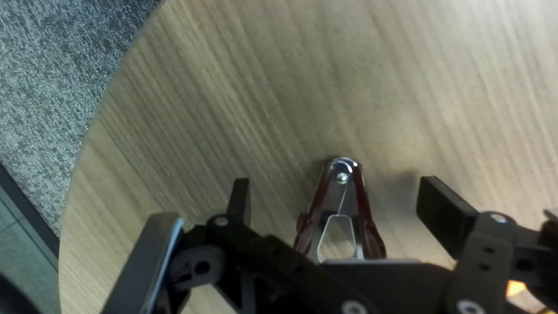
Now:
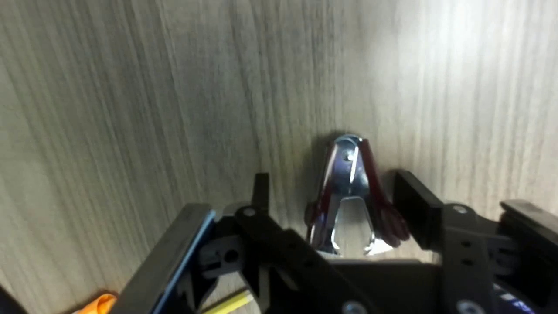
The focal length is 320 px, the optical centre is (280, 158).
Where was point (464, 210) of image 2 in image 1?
on the gripper
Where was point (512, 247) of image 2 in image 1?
on the gripper
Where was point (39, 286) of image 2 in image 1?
hidden
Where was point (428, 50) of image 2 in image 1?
out of view
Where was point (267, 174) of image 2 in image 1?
on the gripper
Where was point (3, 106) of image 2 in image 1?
[367, 68]
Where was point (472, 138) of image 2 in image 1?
out of view
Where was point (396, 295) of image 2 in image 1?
on the gripper
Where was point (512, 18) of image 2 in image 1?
out of view
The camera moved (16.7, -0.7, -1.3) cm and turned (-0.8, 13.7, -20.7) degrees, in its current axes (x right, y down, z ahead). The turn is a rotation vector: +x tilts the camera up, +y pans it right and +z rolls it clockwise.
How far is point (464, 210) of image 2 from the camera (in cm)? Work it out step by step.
In image 1: it moves with the camera, so can't triangulate
Depth by eye ≈ 12.3 cm
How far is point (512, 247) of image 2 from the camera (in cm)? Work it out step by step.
In image 1: it moves with the camera, so can't triangulate
Depth by eye ≈ 11.3 cm
